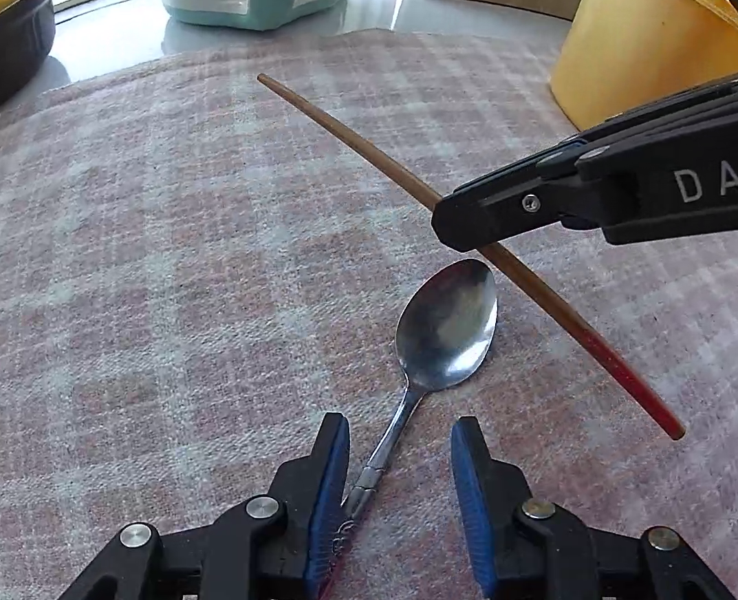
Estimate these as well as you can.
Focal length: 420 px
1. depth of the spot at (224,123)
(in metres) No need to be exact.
0.20 meters from the camera.
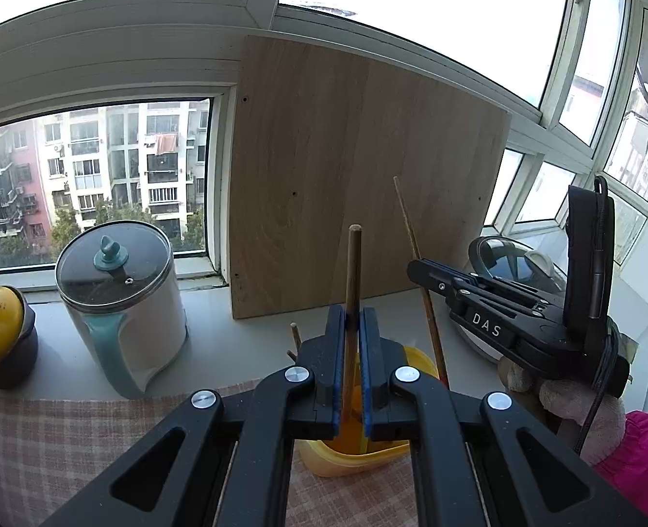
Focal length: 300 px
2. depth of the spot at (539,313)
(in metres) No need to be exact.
0.15 meters from the camera.
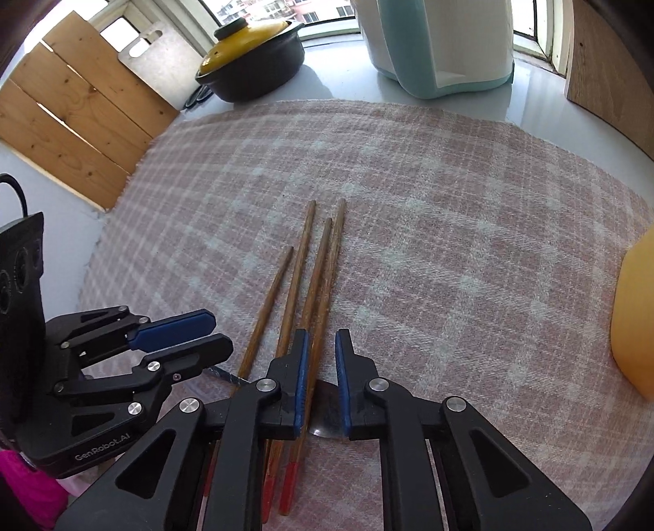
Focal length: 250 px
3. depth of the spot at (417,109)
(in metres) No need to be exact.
0.18 meters from the camera.
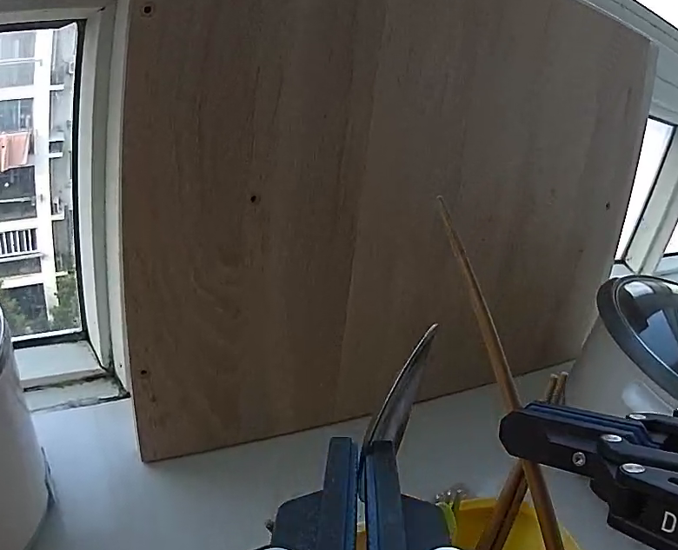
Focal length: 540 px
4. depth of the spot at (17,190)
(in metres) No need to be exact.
0.38 meters from the camera.
